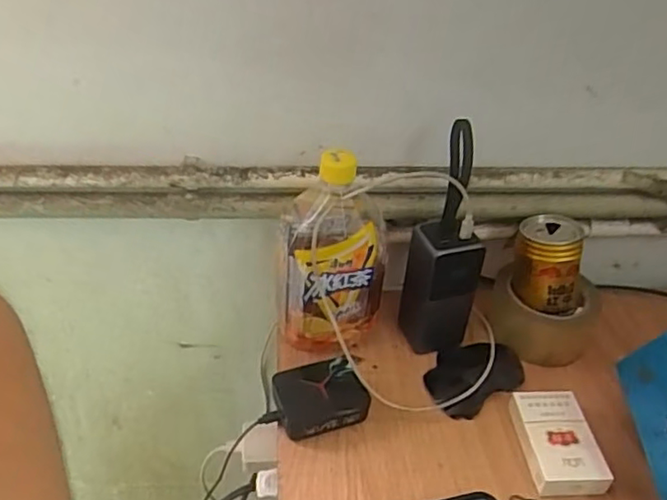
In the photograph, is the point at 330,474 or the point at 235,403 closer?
the point at 330,474

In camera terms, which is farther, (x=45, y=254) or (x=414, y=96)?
(x=45, y=254)

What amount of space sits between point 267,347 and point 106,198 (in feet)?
0.905

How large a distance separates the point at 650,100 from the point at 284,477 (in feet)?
1.655

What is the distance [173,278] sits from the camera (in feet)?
2.213

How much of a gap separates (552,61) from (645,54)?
88mm

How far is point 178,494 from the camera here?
943mm

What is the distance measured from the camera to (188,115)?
56.8 cm

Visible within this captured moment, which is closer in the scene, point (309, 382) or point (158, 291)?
point (309, 382)

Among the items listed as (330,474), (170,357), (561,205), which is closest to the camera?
(330,474)

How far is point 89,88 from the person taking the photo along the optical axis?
53.6 cm

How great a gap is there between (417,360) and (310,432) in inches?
5.57

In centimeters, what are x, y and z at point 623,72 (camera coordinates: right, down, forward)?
(27.5, -16.8, 58.8)

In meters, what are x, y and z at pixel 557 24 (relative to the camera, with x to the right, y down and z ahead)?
(0.185, -0.187, 0.515)

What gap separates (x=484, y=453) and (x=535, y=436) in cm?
4.5

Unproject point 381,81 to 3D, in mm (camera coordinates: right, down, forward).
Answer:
(42, -149, 547)

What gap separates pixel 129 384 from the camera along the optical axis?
79.3cm

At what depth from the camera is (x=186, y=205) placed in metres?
0.591

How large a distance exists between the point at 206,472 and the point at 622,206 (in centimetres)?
50.4

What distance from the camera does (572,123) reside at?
64.8 centimetres

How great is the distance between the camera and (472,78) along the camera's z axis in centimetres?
57.9

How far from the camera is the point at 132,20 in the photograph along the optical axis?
50.5 cm

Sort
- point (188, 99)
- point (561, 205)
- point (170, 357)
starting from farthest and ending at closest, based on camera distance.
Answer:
point (170, 357)
point (561, 205)
point (188, 99)
